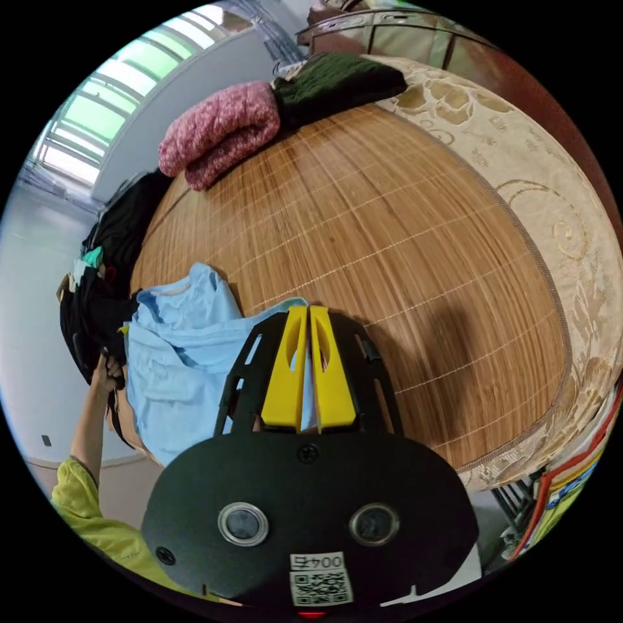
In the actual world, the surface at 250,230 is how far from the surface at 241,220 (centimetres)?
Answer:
About 4.0 cm
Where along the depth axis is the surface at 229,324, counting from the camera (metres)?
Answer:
About 0.219 m
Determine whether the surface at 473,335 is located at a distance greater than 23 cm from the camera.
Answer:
No
